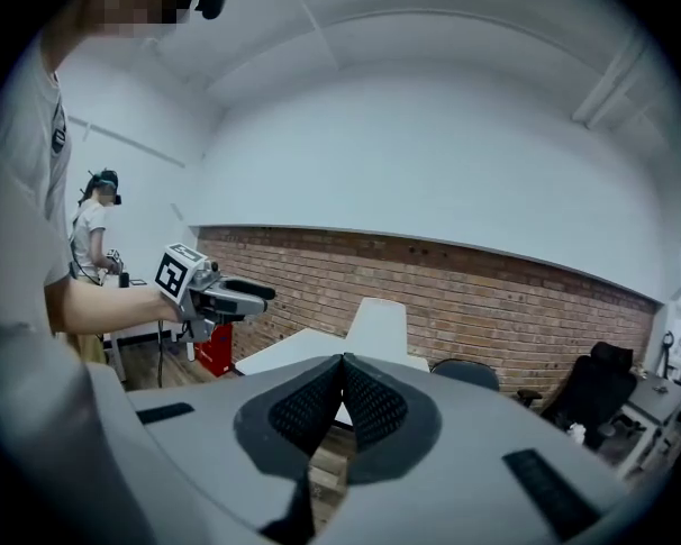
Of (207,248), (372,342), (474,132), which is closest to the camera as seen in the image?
(372,342)

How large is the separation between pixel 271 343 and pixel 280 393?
138.6 cm

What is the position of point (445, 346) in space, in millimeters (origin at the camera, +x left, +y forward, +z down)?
(-601, 837, 431)

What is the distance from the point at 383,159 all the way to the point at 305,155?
0.533 m

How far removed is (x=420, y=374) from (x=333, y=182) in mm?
1040

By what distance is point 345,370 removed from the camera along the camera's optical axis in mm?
102

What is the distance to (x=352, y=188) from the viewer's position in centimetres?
89.5

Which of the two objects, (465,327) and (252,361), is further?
(465,327)

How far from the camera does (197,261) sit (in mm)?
225

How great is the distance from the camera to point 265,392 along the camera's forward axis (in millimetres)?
65

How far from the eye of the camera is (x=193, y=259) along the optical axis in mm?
225

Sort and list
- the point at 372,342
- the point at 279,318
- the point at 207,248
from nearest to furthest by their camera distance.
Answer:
the point at 372,342 < the point at 279,318 < the point at 207,248

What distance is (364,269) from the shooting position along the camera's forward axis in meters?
1.013

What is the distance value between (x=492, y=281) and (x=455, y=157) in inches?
28.38

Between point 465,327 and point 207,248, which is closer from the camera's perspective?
point 465,327

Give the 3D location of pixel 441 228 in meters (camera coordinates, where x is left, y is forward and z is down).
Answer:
(-0.497, 0.747, -0.216)

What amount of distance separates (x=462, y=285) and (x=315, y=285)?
90.0 centimetres

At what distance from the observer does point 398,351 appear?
469 millimetres

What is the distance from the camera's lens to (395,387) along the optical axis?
0.226 feet

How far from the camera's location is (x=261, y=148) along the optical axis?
114.4cm

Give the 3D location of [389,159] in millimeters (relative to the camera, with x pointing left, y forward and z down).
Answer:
(-272, 823, -639)

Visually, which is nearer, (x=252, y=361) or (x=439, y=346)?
(x=252, y=361)

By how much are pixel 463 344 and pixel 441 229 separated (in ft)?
2.175
